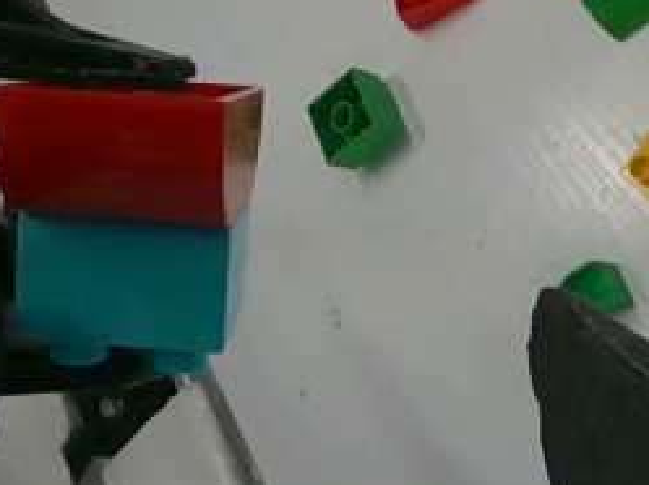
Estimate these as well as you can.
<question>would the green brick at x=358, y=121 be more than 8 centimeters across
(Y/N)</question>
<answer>N</answer>
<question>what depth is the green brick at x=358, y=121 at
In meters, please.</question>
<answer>0.449 meters</answer>
